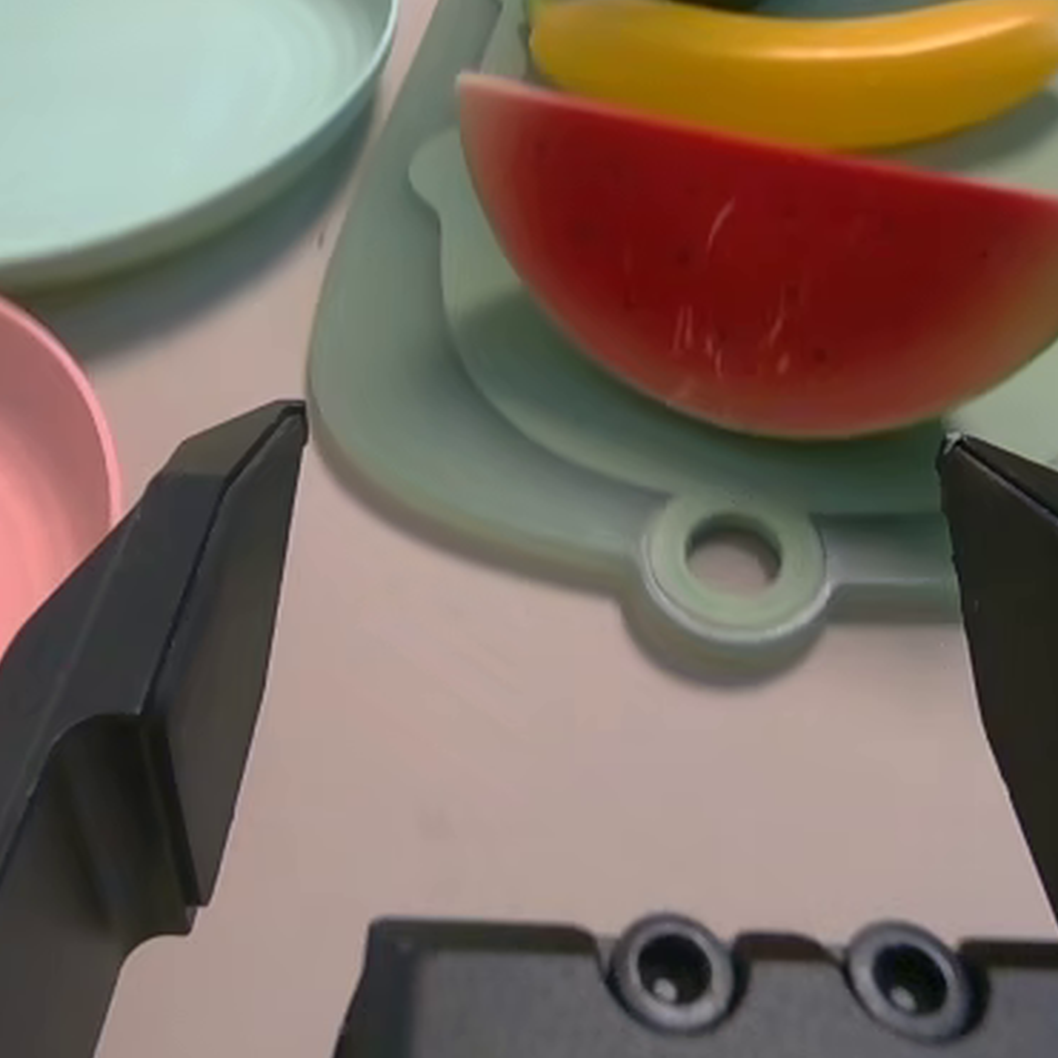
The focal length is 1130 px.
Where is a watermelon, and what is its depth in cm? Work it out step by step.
Position in the image: (779, 293)
Edge pixels: (493, 228), (1047, 344)
Size in pixels = sqrt((1047 - 493)^2 + (344 - 228)^2) = 566 px
Physical size ≈ 10.7 cm
Distance = focal length * physical size / size in pixels = 1130 * 10.7 / 566 = 21.4 cm
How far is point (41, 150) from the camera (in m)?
0.322
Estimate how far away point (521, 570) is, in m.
0.224
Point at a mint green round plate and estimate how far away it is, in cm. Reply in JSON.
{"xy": [61, 81], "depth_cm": 34.2}
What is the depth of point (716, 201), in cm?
20.6
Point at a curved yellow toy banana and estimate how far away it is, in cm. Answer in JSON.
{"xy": [925, 72], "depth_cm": 28.1}
